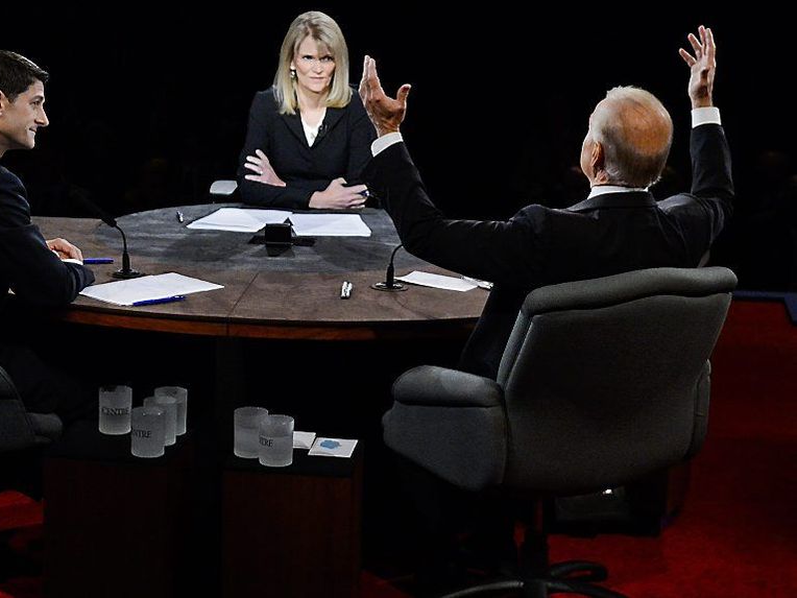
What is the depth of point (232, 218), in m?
7.484
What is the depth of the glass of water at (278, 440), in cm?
474.6
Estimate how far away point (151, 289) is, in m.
5.355
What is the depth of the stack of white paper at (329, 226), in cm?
728.9
